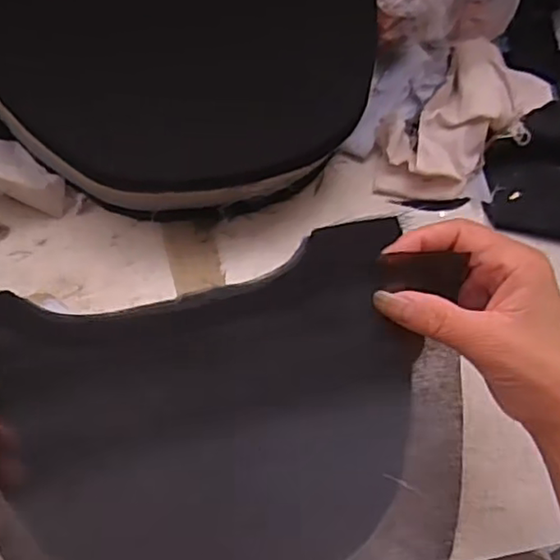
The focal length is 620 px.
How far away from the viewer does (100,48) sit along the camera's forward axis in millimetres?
428

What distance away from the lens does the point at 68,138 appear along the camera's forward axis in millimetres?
402

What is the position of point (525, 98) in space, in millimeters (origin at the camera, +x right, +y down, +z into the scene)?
(178, -128, 514)

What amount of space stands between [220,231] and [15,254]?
147 millimetres

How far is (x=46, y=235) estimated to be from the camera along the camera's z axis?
44.0cm

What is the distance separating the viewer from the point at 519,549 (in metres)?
0.40

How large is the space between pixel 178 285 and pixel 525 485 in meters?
0.27

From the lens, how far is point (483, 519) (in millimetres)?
402

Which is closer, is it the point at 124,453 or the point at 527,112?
the point at 124,453

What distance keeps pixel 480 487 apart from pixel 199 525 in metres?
0.21

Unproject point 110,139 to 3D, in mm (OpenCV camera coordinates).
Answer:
(-113, -88, 412)

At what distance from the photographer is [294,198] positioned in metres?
0.47

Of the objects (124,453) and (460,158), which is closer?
(124,453)

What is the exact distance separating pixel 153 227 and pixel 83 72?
0.357 feet

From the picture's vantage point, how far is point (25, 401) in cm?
29.9

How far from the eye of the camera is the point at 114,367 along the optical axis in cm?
30.4

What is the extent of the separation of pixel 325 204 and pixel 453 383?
0.19 meters

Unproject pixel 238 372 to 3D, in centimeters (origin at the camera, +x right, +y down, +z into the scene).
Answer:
(-2.3, 5.1, 32.3)

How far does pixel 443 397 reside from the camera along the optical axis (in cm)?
33.2

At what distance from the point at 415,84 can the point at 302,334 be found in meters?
0.26
